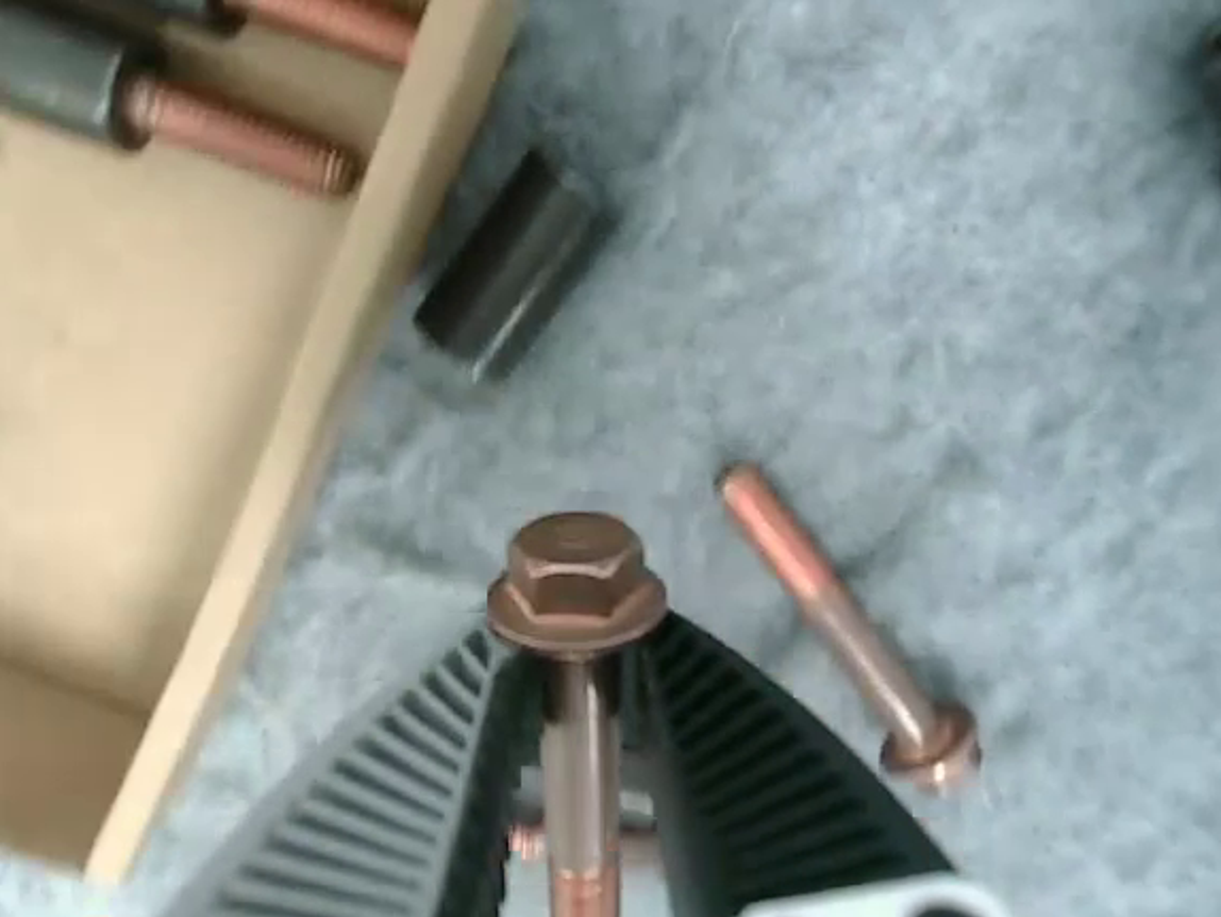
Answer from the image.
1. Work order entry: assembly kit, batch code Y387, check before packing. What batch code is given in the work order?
Y387
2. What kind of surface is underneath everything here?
Everything is on a soft, fuzzy grey-blue fabric surface.
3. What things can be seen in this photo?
There are copper-coloured bolts, dark cylindrical sleeves, a tan open tray and a pair of ribbed black gripper fingers.
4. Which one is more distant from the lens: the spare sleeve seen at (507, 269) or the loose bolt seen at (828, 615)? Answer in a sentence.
Depth comparison of the spare sleeve seen at (507, 269) and the loose bolt seen at (828, 615): the farther is the loose bolt.
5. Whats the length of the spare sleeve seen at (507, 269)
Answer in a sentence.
The maximum extent of the spare sleeve seen at (507, 269) is roughly 1.4 inches.
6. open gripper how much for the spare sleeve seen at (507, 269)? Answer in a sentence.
The width of the spare sleeve seen at (507, 269) is 0.7 inches.
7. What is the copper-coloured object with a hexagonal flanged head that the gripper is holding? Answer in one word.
Bolt
